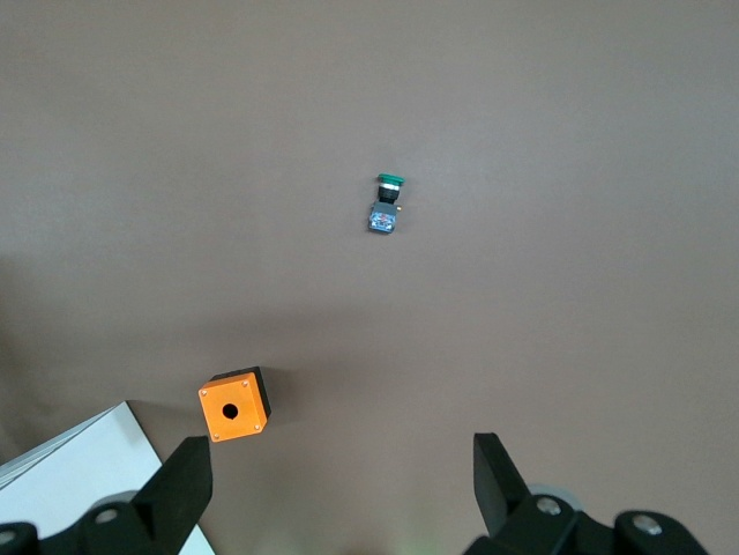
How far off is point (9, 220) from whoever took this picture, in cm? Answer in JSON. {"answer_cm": 64.3}
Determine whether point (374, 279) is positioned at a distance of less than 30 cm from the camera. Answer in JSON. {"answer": false}
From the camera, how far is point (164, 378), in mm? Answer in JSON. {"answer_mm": 671}
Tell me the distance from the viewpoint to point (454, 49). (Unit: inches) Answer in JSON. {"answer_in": 24.3}
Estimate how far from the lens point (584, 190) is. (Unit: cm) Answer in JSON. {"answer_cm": 63.9}
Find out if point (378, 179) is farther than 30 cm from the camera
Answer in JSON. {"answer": true}
